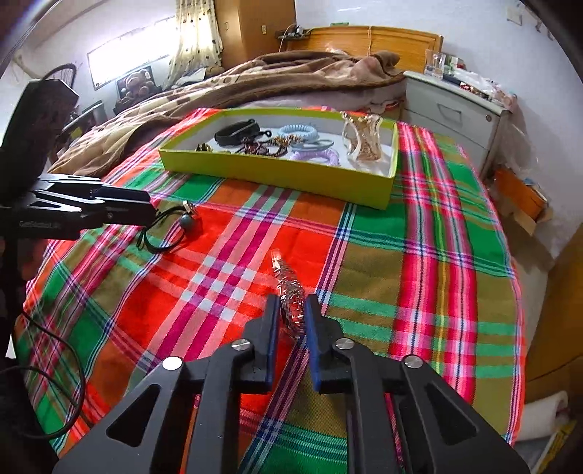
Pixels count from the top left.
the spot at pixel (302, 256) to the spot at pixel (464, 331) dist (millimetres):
126
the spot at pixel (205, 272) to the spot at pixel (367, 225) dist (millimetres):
127
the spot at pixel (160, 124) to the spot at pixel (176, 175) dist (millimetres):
391
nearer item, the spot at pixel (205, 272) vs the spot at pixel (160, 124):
spot at pixel (205, 272)
